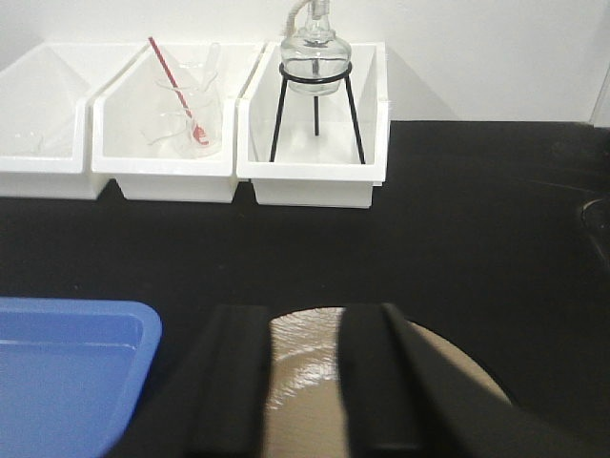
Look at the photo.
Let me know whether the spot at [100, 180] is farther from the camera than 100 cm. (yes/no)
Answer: No.
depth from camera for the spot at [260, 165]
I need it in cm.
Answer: About 49 cm from the camera.
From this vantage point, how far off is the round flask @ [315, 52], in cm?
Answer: It's roughly 50 cm from the lens.
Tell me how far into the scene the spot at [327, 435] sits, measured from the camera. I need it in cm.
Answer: Estimated at 31 cm.
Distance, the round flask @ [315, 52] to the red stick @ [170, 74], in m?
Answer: Close to 0.21 m.
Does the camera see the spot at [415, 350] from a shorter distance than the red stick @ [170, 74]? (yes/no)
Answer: Yes.
